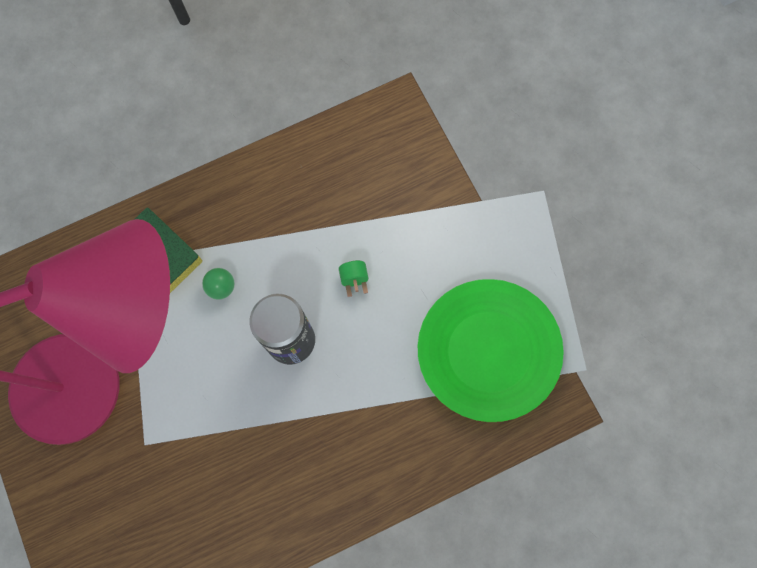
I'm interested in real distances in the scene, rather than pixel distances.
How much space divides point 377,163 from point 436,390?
33.6 cm

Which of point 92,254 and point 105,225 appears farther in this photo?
point 105,225

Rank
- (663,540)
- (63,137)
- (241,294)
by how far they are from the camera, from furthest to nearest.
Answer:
(63,137), (663,540), (241,294)

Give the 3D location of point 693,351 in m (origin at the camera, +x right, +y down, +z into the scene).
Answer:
(0.651, 0.140, 1.693)

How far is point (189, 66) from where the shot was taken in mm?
1936

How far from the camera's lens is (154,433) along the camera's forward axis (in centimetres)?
107.1

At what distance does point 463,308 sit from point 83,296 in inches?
21.04

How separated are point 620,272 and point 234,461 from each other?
3.337ft

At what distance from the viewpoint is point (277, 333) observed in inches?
38.36

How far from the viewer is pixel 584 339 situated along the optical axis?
5.612ft

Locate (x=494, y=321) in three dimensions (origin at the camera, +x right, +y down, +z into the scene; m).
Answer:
(0.154, 0.050, 1.086)

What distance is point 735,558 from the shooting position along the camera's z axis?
5.179ft

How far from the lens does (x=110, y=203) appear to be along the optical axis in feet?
6.062

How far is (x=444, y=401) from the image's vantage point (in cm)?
104.2

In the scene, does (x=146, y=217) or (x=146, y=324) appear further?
(x=146, y=217)

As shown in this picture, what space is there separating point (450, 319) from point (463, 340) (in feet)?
0.106

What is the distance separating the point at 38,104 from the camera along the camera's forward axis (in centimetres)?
192.7
